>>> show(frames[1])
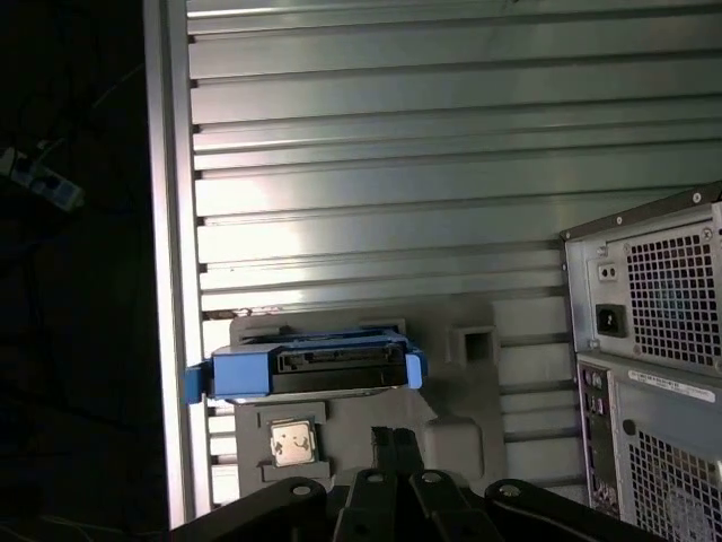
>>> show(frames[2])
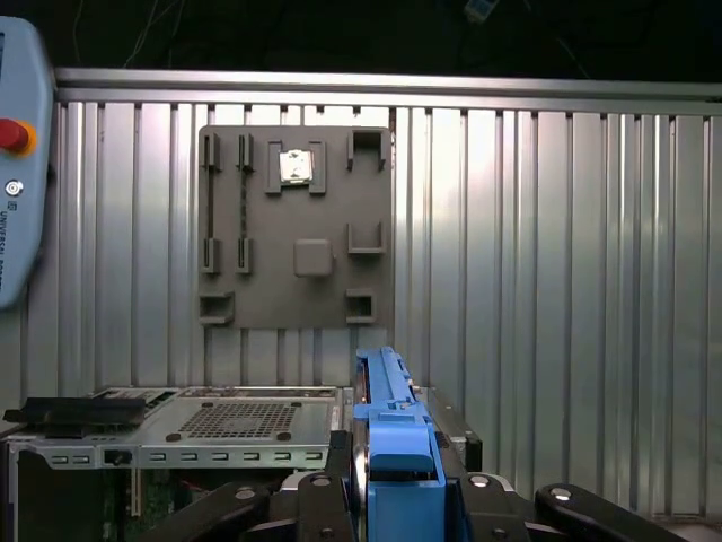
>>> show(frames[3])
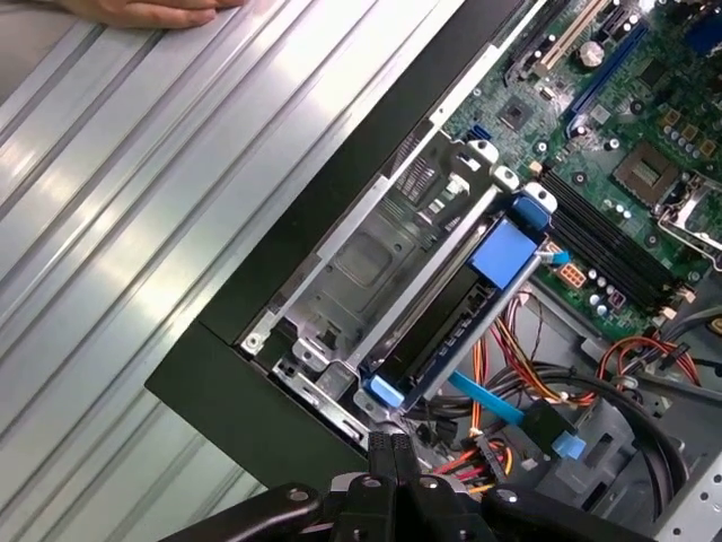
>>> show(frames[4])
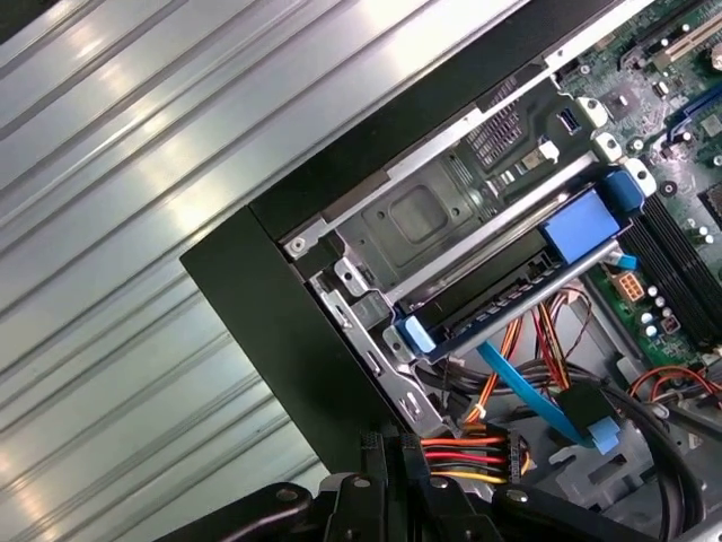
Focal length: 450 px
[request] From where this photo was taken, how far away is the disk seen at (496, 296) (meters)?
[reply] 0.19
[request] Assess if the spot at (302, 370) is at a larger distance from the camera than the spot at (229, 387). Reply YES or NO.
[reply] NO
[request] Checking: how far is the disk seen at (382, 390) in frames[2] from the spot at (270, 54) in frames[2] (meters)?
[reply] 1.37
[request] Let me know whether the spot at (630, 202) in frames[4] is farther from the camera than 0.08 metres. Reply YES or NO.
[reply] YES
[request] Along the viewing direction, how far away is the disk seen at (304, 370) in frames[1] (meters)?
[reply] 0.22
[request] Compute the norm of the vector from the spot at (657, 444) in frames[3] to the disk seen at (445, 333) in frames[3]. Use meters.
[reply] 0.16
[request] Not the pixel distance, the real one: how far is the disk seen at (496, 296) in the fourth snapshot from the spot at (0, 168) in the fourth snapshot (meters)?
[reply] 0.40
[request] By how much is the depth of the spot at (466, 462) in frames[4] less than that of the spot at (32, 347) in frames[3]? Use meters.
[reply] 0.19
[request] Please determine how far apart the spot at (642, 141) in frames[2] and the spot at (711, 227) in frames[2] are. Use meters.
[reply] 0.13
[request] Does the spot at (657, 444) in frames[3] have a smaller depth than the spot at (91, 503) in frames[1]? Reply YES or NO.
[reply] YES
